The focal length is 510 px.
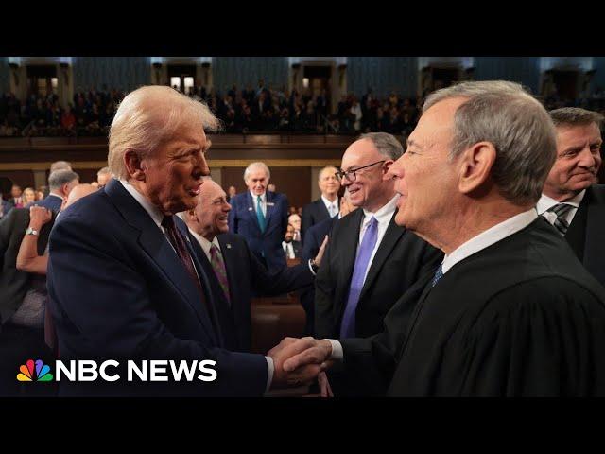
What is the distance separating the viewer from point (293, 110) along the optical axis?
1316 centimetres

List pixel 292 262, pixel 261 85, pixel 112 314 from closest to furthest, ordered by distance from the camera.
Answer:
pixel 112 314
pixel 292 262
pixel 261 85

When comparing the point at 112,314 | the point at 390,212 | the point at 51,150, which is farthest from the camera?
the point at 51,150

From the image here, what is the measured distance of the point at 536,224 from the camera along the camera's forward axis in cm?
122

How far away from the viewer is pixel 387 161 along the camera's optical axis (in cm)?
261

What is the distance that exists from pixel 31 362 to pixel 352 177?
179 cm

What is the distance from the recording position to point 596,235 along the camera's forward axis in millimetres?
2250

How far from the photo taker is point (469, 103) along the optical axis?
1.23m

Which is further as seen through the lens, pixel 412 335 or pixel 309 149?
pixel 309 149

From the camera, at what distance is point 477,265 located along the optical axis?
1195 millimetres

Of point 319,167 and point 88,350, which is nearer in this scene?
point 88,350

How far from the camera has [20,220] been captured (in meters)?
2.87

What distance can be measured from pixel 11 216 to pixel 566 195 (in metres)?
2.90

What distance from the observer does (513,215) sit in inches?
48.2

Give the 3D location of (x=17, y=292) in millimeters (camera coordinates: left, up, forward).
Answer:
(1555, -358, 2807)

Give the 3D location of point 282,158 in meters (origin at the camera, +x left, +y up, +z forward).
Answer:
(0.48, 1.62, 12.16)

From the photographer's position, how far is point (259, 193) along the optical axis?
577cm

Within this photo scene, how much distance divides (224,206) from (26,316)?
1.32m

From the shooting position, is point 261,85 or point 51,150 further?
point 261,85

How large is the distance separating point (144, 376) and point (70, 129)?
11501 mm

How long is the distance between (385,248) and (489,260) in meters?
1.13

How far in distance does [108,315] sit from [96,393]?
315 millimetres

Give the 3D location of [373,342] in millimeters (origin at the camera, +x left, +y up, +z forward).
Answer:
(-261, -423, 1881)
